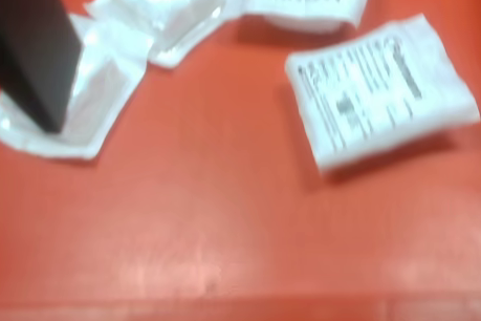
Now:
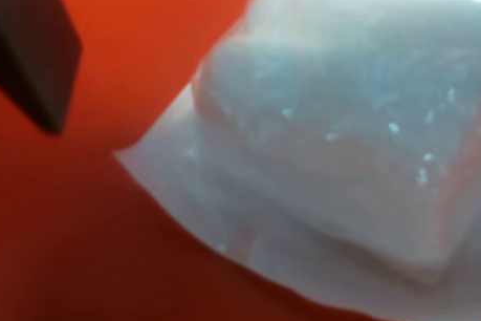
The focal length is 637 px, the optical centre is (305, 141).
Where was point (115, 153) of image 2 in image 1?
out of view
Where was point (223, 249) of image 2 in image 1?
[19, 147]
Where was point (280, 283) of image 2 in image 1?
[39, 154]
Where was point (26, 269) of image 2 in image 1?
out of view
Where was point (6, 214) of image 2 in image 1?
out of view
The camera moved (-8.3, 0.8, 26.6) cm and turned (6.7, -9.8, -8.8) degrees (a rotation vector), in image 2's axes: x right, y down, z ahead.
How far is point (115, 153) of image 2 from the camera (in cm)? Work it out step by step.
Same point in image 1: out of view, so can't triangulate
Depth: about 12.5 cm
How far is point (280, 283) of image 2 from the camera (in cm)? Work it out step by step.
Same point in image 1: (39, 154)
Lens distortion: small
Corrected for the turn = (39, 154) rotated by (-6.7, 9.8, 8.8) degrees = (154, 195)
Parallax in x = 154 - 280 = -126 px
Pixels from centre = 154 - 305 = -151 px
Depth = (focal length * move right - pixels from centre * move ahead) / parallax = (637 * (-8.3) - (-151) * 26.6) / (-126) = (-5287.1 - (-4016.6)) / (-126) = -1270.5 / (-126) = 10.1 cm
